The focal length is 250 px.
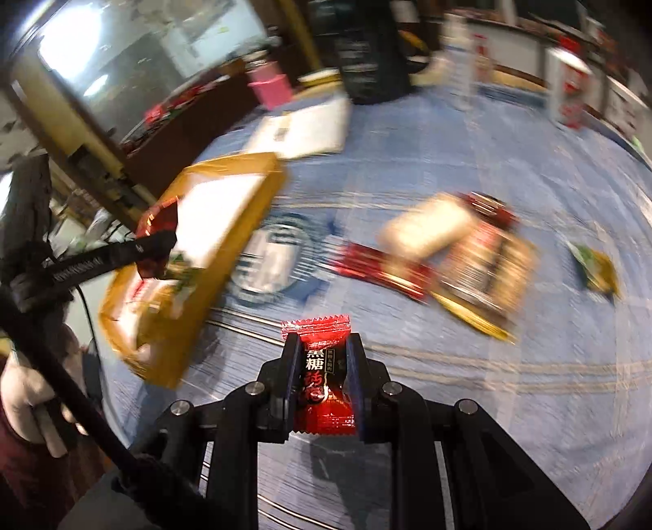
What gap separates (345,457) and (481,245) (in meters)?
0.191

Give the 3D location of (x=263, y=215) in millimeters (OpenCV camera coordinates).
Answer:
(-73, -73, 292)

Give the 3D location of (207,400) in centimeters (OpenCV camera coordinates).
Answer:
(-11.0, 11.8, 19.9)

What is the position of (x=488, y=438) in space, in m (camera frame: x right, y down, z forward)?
(0.048, 0.047, 0.050)

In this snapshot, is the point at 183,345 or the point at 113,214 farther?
the point at 113,214

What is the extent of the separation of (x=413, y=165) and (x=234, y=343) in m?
0.274

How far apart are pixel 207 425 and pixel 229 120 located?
150.3cm

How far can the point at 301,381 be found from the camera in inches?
4.04

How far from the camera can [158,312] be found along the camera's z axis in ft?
0.842

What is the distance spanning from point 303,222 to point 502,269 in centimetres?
20.0

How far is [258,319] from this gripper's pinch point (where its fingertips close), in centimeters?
11.4

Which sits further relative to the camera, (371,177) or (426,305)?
(371,177)

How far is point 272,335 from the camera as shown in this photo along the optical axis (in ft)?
0.699

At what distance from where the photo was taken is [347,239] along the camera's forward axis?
23.7cm

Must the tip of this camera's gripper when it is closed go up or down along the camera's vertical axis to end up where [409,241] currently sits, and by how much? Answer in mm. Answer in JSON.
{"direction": "up", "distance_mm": 63}

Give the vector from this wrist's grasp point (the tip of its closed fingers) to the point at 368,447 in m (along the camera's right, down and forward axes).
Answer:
(0.031, 0.083, 0.016)

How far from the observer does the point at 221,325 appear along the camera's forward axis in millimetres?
236

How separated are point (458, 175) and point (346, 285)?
17.8 cm

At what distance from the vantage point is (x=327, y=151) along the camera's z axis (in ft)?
1.046

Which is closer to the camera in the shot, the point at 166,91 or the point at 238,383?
the point at 238,383

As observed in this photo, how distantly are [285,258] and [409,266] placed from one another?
0.124 metres

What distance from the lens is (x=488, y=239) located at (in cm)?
17.1

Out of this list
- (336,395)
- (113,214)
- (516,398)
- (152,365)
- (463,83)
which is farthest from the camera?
(113,214)

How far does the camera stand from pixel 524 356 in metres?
0.135

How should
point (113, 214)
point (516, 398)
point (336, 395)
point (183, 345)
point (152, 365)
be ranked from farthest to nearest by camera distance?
point (113, 214) → point (183, 345) → point (152, 365) → point (516, 398) → point (336, 395)

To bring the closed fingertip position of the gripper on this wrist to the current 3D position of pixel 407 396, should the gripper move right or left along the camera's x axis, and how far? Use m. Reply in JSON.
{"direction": "right", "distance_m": 0.026}

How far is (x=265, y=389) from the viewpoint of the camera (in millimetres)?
77
